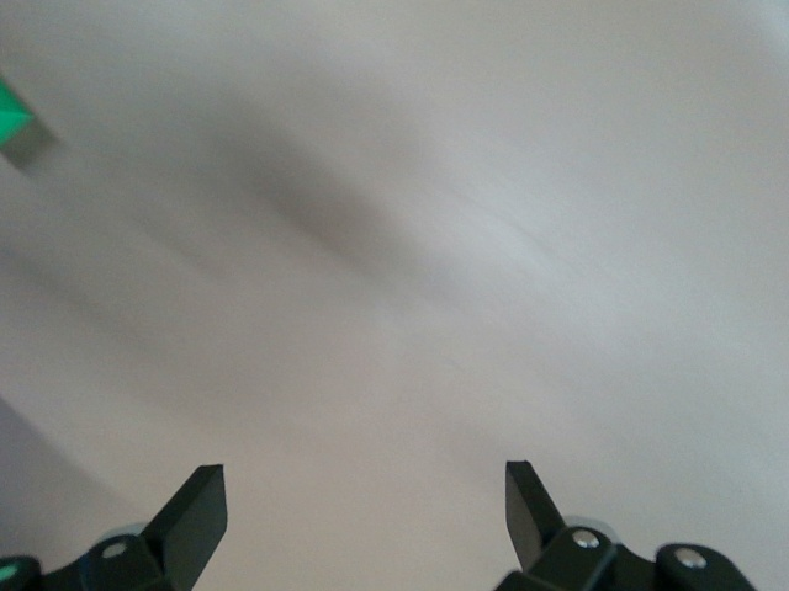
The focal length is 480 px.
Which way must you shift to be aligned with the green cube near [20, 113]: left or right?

Left

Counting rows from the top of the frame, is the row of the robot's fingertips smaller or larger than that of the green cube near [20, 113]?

Larger

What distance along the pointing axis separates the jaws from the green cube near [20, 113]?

148 millimetres

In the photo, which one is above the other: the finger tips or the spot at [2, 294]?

The spot at [2, 294]

